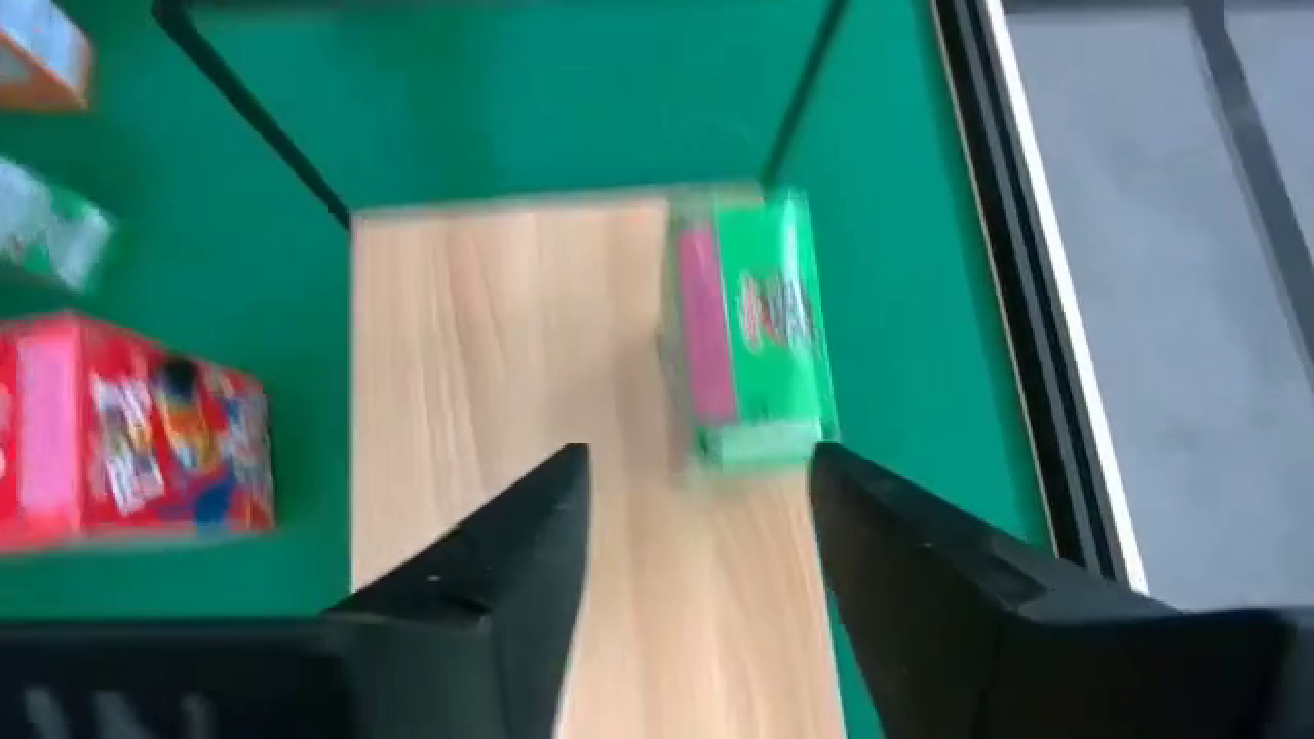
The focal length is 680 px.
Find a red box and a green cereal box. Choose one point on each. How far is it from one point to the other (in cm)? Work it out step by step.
Red box: at (134, 428), depth ≈ 23.7 cm
Green cereal box: at (746, 356), depth ≈ 17.2 cm
Difference in the image plane ≈ 21.0 cm
Depth difference = 23.7 − 17.2 = 6.5 cm
Straight-line distance = √(difference in the image plane² + depth difference²) = √(21.0² + 6.5²) = 22.0 cm
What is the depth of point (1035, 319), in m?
0.34
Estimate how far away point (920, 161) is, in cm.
38.2
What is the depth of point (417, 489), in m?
0.28
